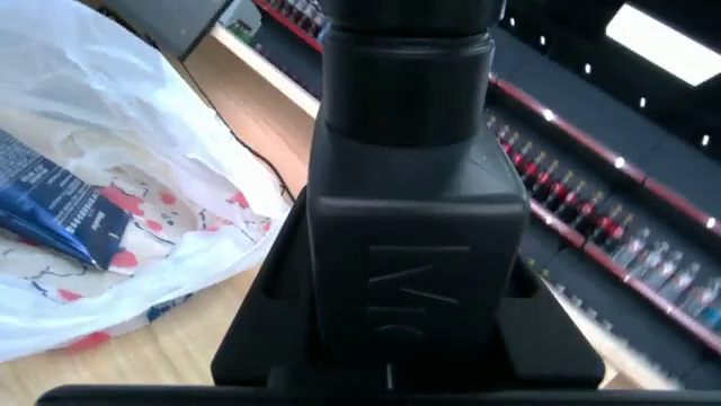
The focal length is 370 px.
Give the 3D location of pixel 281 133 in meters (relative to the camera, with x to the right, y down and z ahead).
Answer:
(-0.139, -0.129, 0.647)

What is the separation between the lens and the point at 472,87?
65 mm

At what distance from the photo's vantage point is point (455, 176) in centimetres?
6.3

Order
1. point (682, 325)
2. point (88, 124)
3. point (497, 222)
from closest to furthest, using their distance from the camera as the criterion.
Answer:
point (497, 222) → point (88, 124) → point (682, 325)

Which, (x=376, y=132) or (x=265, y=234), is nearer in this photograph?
(x=376, y=132)

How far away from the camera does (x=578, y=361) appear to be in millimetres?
68

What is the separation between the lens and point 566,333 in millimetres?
74

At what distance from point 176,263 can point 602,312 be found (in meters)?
1.966

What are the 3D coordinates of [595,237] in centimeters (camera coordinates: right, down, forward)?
(112.5, 14.1, 177.0)

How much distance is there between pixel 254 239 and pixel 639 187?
1981 millimetres

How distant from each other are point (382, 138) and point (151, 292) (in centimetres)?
21.3

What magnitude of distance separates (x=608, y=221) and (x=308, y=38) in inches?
72.45

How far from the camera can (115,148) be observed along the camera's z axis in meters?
0.388

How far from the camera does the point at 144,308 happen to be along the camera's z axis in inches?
8.41

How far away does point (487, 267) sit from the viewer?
64mm

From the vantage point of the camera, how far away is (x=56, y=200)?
10.49 inches

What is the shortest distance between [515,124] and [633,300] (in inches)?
39.82

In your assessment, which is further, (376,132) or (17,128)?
(17,128)

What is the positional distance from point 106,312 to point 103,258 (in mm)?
94

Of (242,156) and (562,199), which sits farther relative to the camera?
(562,199)

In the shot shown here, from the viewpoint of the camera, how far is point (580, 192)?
183.2cm

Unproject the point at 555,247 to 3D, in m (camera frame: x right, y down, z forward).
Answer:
(0.977, 0.198, 1.849)

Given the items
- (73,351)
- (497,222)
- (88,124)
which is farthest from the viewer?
(88,124)
